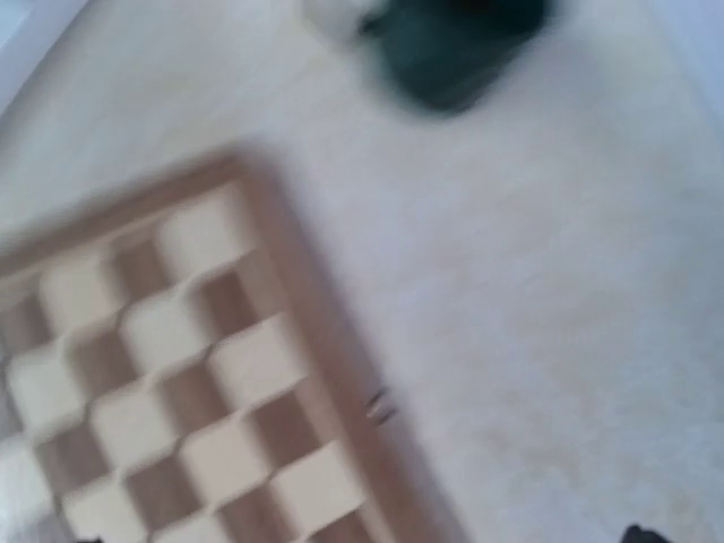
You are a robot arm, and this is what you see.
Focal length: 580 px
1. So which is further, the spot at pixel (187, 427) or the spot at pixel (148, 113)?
the spot at pixel (148, 113)
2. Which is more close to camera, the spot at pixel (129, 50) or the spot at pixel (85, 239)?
the spot at pixel (85, 239)
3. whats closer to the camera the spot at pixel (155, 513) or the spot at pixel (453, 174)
the spot at pixel (155, 513)
